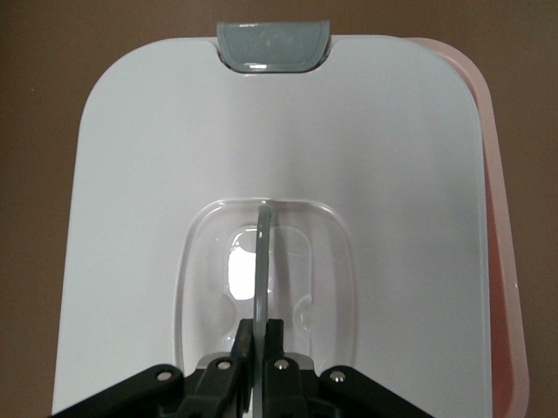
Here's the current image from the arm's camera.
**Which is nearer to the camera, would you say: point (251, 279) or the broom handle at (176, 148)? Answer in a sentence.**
I can't spot any broom handle.

**Locate any lid handle and estimate the distance from the camera (cm).**
(261, 262), 16 cm

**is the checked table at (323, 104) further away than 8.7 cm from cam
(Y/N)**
I can't see the checked table here.

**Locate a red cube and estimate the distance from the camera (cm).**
The camera can't see the red cube from here.

**How far back from the lens is point (191, 137)? A rough figure will do. Tell me briefly.**
About 19 cm from the camera.

